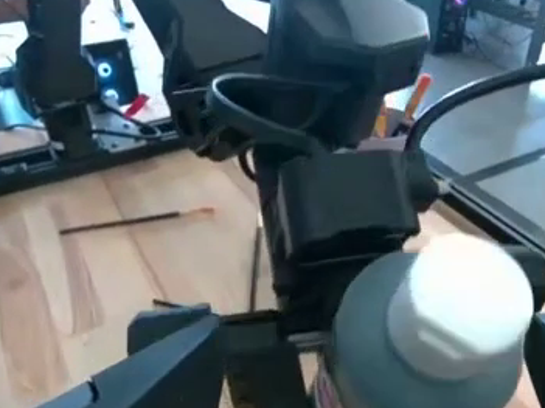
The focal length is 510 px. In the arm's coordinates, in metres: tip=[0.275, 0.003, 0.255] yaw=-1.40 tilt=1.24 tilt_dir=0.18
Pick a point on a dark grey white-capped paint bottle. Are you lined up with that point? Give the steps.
Dark grey white-capped paint bottle: at (413, 360)
Going straight down, the gripper lands at: (388, 352)
Error right in the picture ≈ 0.006 m
Error up in the picture ≈ -0.002 m
Picture right, in the arm's axes = (cos(yaw), sin(yaw)) = (cos(-1.40), sin(-1.40)) = (0.170, -0.985)
Picture up, in the arm's axes = (-sin(yaw), cos(yaw)) = (0.985, 0.170)
Move = error right * picture right + error up * picture up = 0.006 * (0.170, -0.985) + (-0.002) * (0.985, 0.170) = (-0.001, -0.006) m
Goal = tip + move = (0.275, 0.003) + (-0.001, -0.006) = (0.274, -0.003) m
Distance to move = sqrt((-0.001)^2 + (-0.006)^2) = 0.006 m
Lined up (within 0.02 m)? 0.006 < 0.02, so yes
